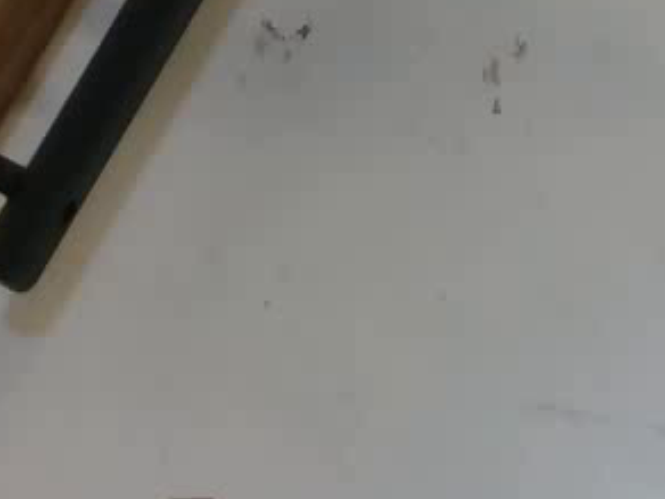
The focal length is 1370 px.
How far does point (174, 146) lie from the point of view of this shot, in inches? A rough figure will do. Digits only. 18
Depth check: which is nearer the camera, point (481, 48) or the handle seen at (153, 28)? handle seen at (153, 28)
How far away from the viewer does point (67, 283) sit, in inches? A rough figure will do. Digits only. 17
